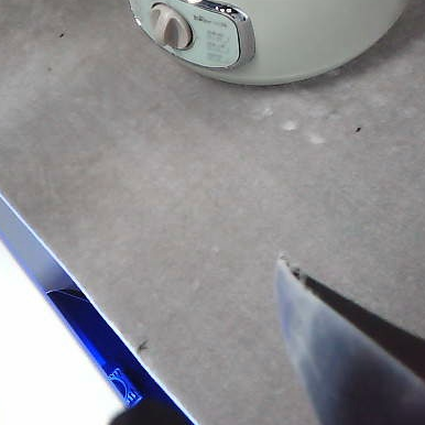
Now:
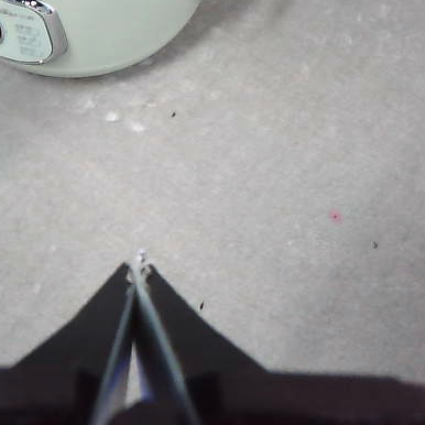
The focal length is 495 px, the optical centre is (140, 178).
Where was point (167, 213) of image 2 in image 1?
[340, 232]
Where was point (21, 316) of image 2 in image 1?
[178, 309]
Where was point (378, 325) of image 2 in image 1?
out of view
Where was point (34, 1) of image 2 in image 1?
[230, 8]
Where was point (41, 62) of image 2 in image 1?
[226, 68]
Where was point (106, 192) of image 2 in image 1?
[274, 201]
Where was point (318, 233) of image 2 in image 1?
out of view
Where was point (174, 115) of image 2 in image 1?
[359, 129]
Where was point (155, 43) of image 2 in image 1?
[348, 53]
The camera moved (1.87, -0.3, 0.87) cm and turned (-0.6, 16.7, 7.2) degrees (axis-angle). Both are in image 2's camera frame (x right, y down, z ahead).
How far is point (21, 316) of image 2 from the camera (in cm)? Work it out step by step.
Match in image 1: (178, 309)
Lens distortion: small
With the camera's turn undone = (178, 309) rotated by (0.6, -16.7, -7.2) degrees = (49, 309)
Parallax in x = 49 - 21 = 28 px
Pixels from centre = 49 - 140 = -91 px
Depth = (focal length * move right - pixels from centre * move ahead) / parallax = (495 * 1.87 - (-91) * 0.87) / 28 = (925.65 - (-79.17)) / 28 = 1004.82 / 28 = 35.9 cm
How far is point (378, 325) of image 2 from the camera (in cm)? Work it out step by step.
Match in image 1: out of view, so can't triangulate
Depth ≈ 37.3 cm
